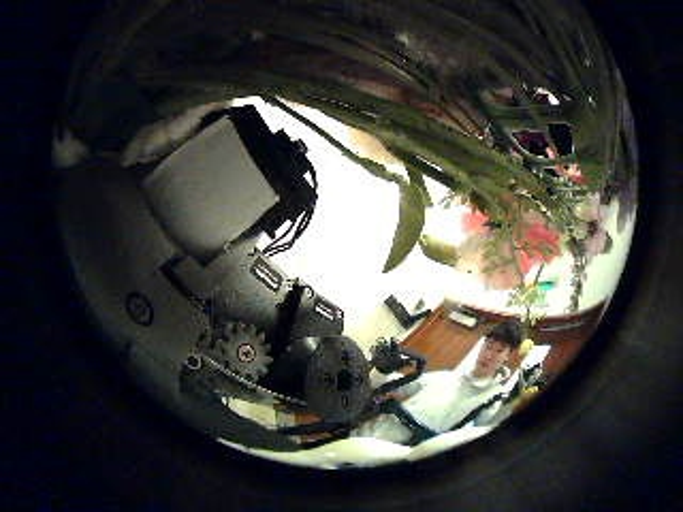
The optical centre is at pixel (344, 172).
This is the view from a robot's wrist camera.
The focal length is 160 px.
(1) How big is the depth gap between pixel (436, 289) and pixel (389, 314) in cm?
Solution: 17.0 centimetres
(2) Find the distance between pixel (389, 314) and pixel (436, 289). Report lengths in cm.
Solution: 55.6 centimetres
